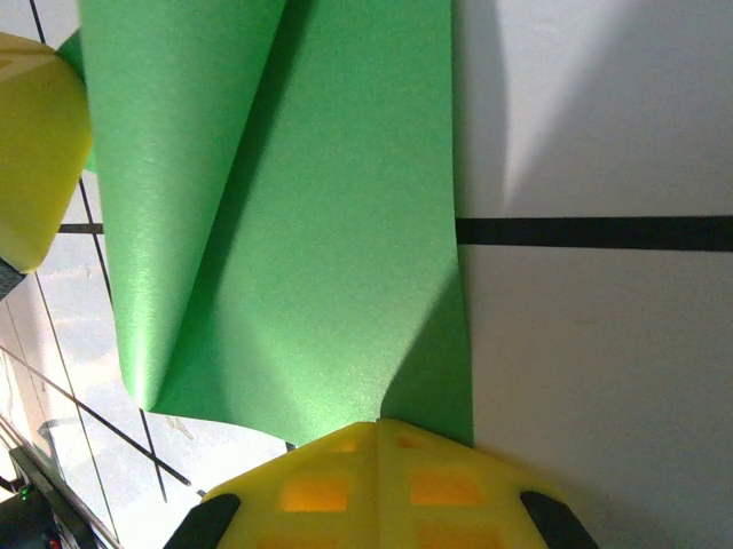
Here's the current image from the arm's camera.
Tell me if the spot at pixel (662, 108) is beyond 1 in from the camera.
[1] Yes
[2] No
1
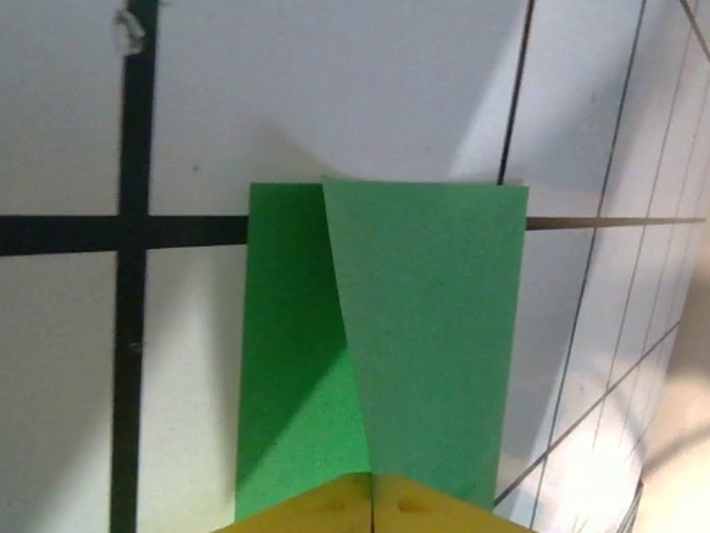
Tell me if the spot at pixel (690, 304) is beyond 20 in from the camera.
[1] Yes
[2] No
1
